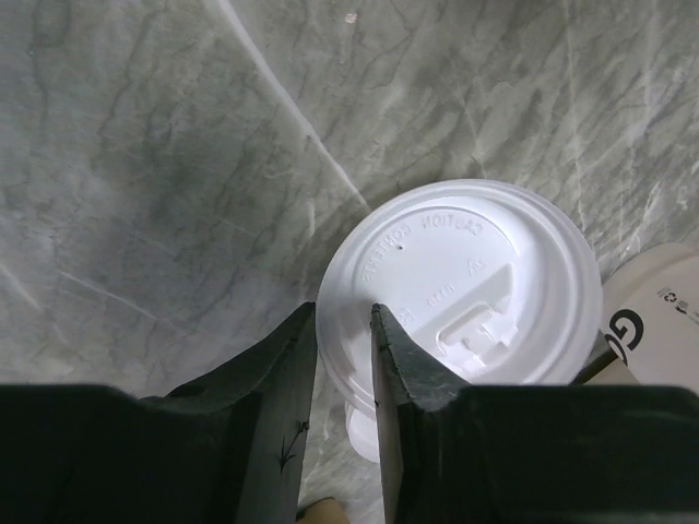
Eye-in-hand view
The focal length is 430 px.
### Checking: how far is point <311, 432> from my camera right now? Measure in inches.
8.6 inches.

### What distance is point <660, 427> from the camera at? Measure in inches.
1.2 inches.

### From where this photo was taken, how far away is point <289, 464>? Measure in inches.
3.9 inches.

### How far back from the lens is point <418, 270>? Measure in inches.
5.8 inches.

